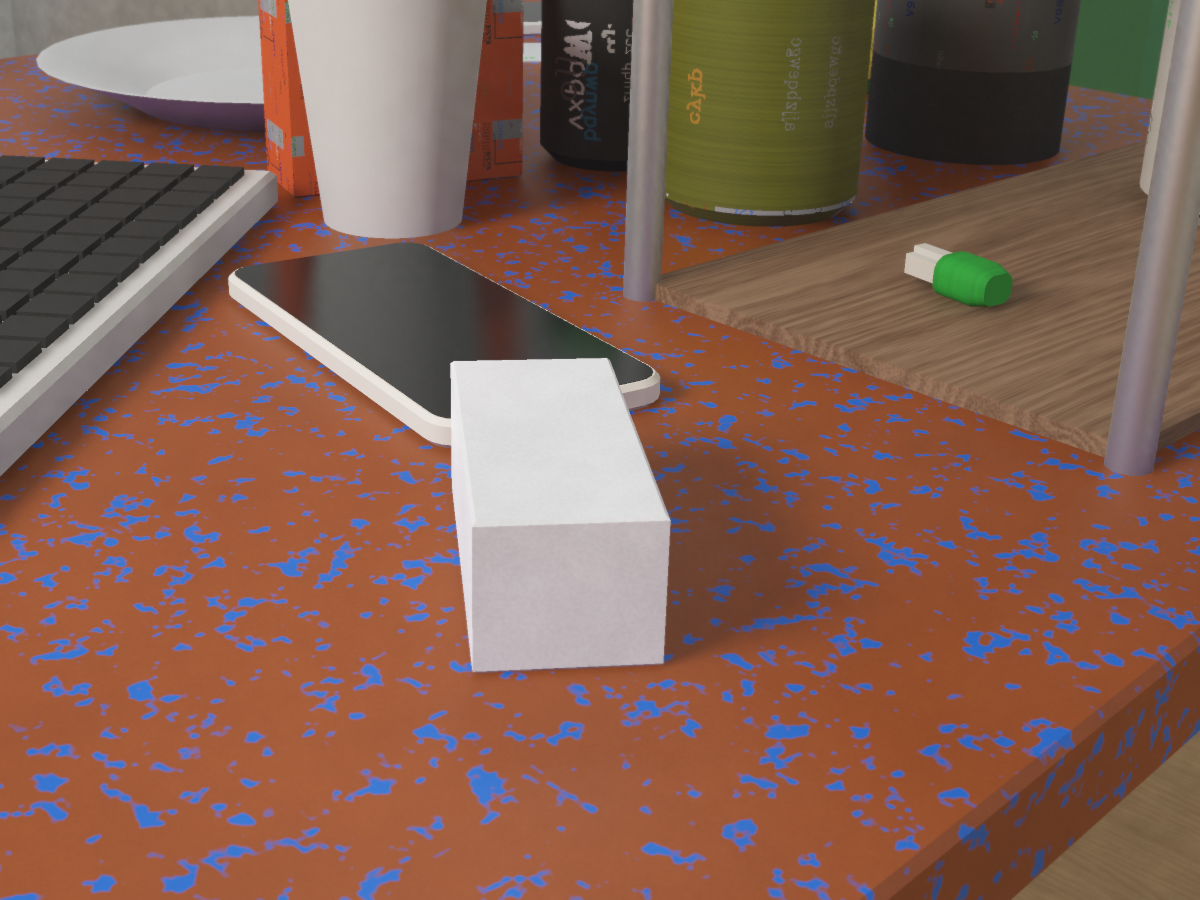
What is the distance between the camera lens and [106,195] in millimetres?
567

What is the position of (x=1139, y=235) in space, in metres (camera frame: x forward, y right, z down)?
(0.599, 0.197, -0.078)

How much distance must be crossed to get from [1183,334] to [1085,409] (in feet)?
0.26

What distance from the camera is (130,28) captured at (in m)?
0.84

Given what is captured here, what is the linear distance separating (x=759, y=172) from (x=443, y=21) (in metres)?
0.13

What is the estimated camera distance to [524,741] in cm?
30.0

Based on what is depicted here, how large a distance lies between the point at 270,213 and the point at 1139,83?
8.004ft

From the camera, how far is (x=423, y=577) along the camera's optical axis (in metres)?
0.36

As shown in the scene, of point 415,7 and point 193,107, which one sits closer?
point 415,7

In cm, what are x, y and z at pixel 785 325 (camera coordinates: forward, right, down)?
(49.7, 5.6, -3.8)

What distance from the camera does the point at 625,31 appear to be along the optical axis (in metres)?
0.66

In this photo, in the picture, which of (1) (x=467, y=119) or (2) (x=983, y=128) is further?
(2) (x=983, y=128)

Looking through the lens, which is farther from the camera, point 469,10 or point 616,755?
point 469,10

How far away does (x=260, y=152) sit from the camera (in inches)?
27.48

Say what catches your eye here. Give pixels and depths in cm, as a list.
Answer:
- plug [960,275]: 51.4 cm
- phone [416,326]: 47.9 cm

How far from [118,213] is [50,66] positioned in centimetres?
23.9

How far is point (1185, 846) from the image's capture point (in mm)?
1536

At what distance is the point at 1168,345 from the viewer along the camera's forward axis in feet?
1.32
